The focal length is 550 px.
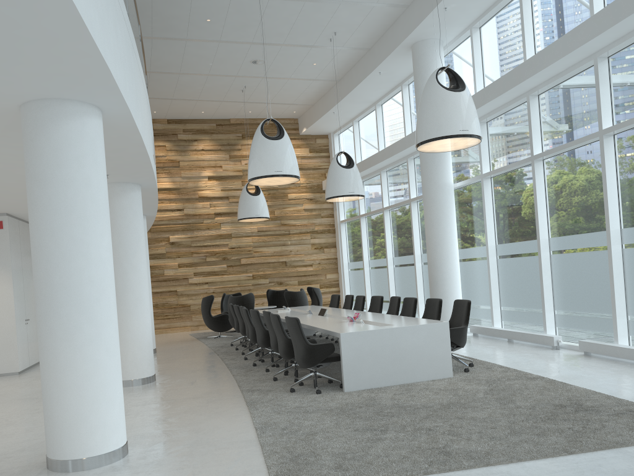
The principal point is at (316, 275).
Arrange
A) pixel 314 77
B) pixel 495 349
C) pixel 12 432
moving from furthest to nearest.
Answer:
1. pixel 314 77
2. pixel 495 349
3. pixel 12 432

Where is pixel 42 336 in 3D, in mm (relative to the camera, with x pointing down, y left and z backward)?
(505, 2308, -4614)

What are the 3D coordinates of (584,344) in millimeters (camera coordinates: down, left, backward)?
(1008, -3924, -8046)

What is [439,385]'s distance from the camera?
6701 mm

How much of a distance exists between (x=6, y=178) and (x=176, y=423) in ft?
14.0

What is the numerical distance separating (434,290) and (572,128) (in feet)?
13.8

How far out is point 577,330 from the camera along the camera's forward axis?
8.73 metres

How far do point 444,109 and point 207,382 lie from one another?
5.10 metres

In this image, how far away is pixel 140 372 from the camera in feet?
27.5

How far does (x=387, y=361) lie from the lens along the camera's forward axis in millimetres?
6915

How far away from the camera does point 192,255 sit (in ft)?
56.9

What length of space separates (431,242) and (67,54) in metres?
8.78

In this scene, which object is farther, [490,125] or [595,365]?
[490,125]

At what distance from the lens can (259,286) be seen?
17.9 metres

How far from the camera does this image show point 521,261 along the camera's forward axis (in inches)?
395

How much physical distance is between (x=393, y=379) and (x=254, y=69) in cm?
967

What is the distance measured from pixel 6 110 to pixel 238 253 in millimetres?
12951

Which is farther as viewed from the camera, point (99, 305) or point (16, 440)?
point (16, 440)

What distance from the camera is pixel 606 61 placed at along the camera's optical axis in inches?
303

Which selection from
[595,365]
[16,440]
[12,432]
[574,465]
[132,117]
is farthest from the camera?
[595,365]

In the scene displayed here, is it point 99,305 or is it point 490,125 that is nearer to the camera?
point 99,305

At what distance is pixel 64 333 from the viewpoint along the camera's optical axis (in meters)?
4.55

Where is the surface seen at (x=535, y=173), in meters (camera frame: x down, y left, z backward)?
(-1.72, -3.67, -9.22)
